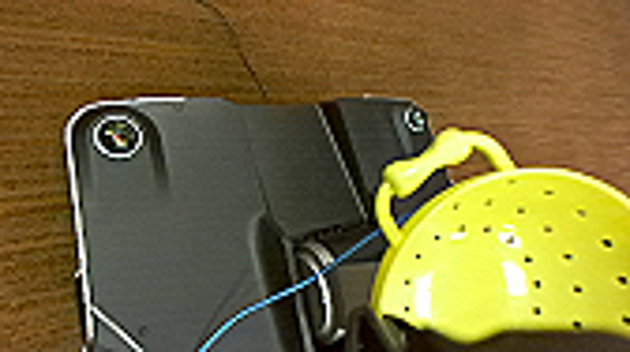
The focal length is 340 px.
Tell me how far into the scene the point at 313,222 sits, measured from the camera. [cm] Format: JSON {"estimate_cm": 54}
The point at 541,335 is how far from the camera? [cm] Format: JSON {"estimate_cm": 9}
What's the range from the camera to the point at 204,264? [cm] Format: JSON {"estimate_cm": 42}
How much distance separates the camera from the point at 268,297? [cm] Format: JSON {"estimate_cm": 43}
Distance from the point at 605,162 to the point at 331,129? [cm] Format: JSON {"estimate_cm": 108}
depth check: the point at 331,129 beyond the point at 331,320? Format: JSON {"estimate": true}
Where along the depth axis is the point at 605,162, counting from the camera? [cm] Format: JSON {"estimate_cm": 115}
